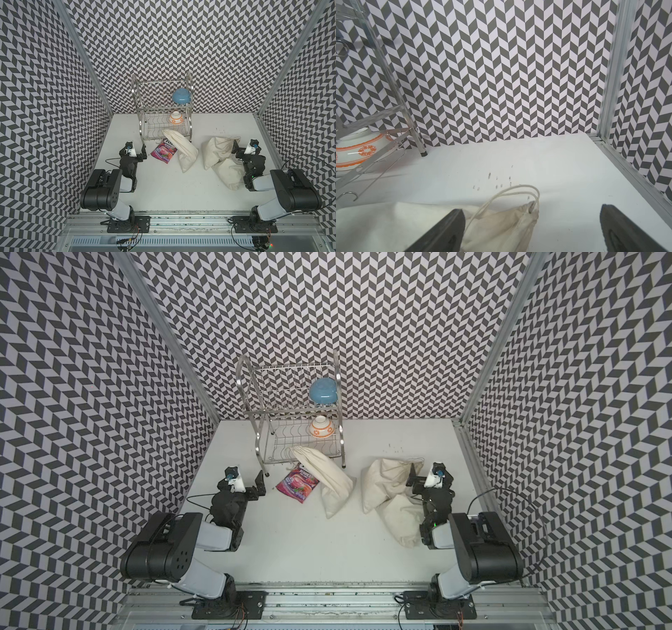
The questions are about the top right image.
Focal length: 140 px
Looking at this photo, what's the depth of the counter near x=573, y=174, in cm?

Around 31.7 centimetres

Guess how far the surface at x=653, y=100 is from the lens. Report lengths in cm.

Around 27.9 centimetres

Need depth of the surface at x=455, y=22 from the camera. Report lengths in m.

Around 0.394 metres

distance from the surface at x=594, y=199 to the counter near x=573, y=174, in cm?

Around 6.8 centimetres

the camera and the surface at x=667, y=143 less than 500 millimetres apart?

Yes

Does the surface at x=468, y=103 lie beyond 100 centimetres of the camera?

No

